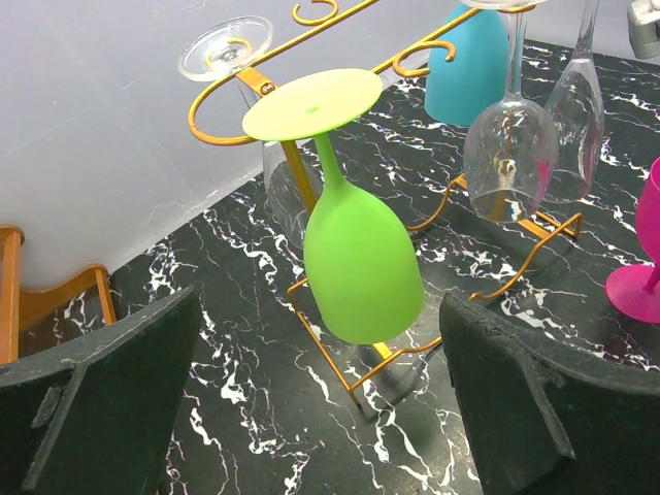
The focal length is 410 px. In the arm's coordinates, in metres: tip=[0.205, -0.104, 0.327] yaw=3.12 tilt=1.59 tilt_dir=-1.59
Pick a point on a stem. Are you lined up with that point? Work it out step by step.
Stem: at (583, 48)
Where the gripper would land if lowered straight down: (400, 483)
Gap right in the picture: about 0.188 m
Gap up in the picture: about 0.228 m
Picture right, in the arm's axes = (cos(yaw), sin(yaw)) = (cos(3.12), sin(3.12)) = (-1.000, 0.022)
Picture up, in the arm's axes = (-sin(yaw), cos(yaw)) = (-0.022, -1.000)
Move = gap right * picture right + gap up * picture up = 0.188 * (-1.000, 0.022) + 0.228 * (-0.022, -1.000) = (-0.193, -0.224) m
New position = tip + move = (0.205, -0.104) + (-0.193, -0.224) = (0.012, -0.328) m
Distance to move = sqrt((-0.193)^2 + (-0.224)^2) = 0.296 m
Lined up (within 0.02 m)? 0.296 >= 0.02, so no
